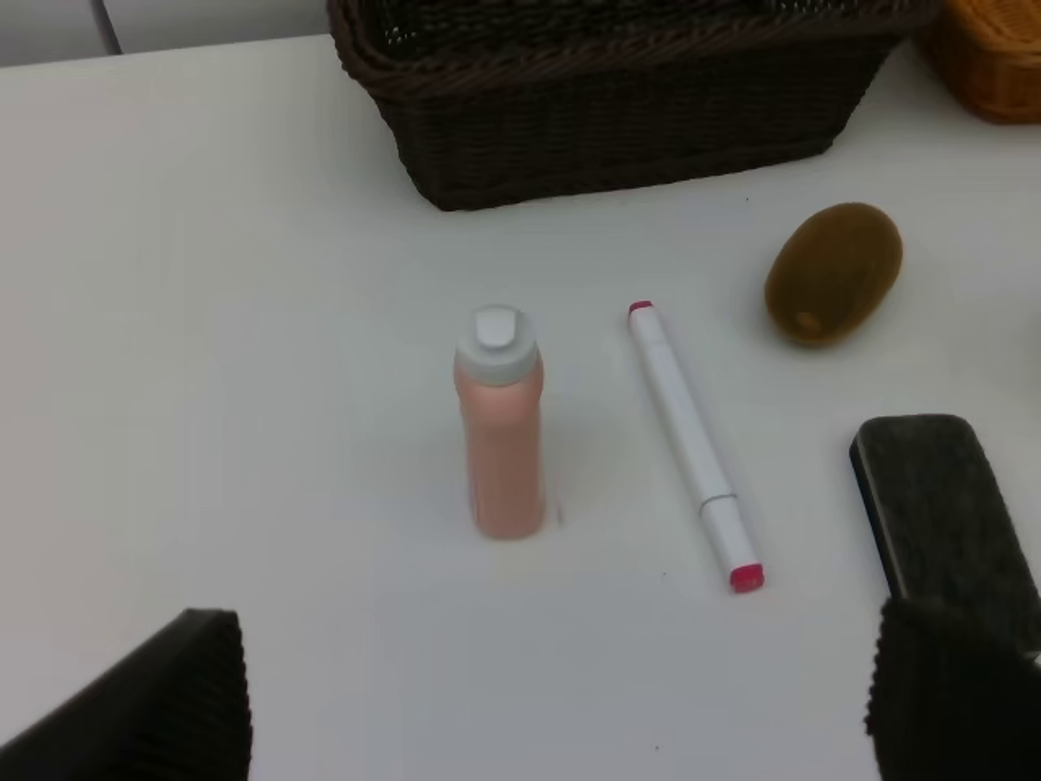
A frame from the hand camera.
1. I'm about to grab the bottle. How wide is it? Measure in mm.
30
